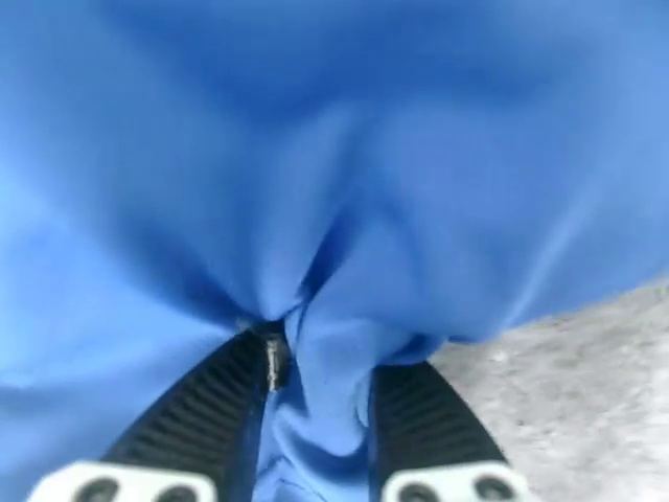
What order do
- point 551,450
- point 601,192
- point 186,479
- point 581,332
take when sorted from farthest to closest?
point 551,450 → point 581,332 → point 601,192 → point 186,479

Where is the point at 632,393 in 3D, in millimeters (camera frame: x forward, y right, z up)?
(149, 91, -45)

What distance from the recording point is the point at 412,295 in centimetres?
11.1

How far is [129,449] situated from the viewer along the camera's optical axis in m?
0.081

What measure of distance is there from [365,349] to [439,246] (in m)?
0.031

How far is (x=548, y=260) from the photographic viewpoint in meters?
0.109

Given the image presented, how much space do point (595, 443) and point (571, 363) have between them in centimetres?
5.1

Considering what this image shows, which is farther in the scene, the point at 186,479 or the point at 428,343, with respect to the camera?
the point at 428,343

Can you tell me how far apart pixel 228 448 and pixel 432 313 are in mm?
55

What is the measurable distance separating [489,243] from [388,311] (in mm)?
28

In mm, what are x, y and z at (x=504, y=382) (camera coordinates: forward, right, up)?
(141, 48, -39)

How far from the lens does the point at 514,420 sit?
0.506 feet

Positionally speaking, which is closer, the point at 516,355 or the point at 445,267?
the point at 445,267

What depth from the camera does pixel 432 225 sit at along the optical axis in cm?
10.4

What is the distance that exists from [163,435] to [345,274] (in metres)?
0.050

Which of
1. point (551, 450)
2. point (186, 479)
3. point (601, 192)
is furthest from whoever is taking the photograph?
point (551, 450)

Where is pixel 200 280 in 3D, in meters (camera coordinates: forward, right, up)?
(0.118, -0.036, -0.007)

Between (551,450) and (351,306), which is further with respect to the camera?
(551,450)

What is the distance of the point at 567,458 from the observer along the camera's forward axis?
0.563 feet

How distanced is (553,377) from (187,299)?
107 millimetres

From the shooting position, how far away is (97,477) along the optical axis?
7.1cm

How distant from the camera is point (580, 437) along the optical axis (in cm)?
16.3

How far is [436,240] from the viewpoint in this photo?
105 millimetres
